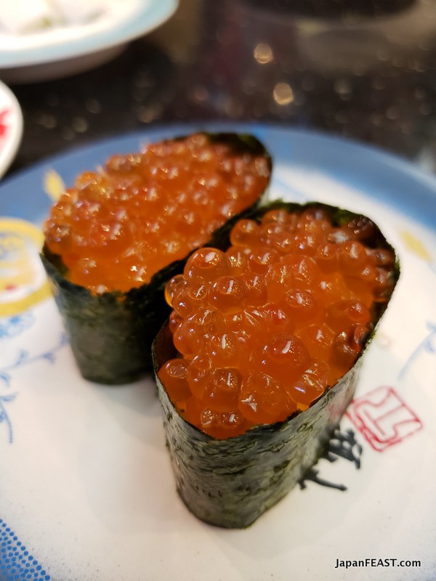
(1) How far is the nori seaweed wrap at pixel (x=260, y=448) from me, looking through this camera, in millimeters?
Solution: Its depth is about 110 mm.
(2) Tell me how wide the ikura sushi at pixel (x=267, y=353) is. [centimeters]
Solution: Best guess: 3.1 cm.
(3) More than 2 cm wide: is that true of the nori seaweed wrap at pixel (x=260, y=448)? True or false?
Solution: true
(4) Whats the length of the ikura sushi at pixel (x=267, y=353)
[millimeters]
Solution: It measures roughly 53 mm.
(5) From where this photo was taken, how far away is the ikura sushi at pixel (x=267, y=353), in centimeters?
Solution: Depth: 11.1 cm.
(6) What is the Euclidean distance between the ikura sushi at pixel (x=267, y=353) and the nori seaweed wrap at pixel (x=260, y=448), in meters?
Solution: Approximately 0.014 m.
